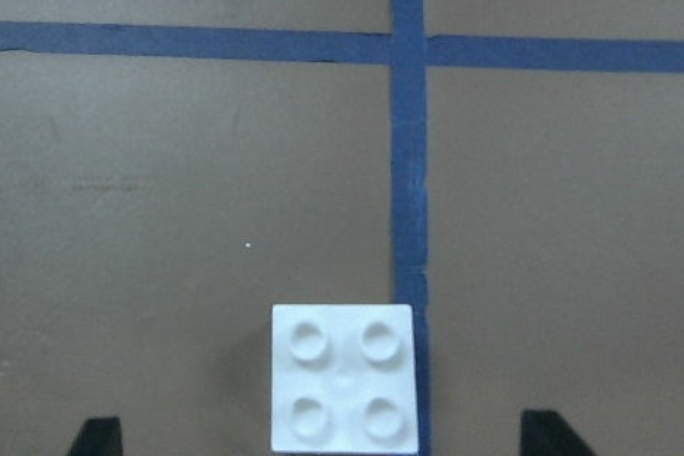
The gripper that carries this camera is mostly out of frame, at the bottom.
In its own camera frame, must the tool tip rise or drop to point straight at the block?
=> up
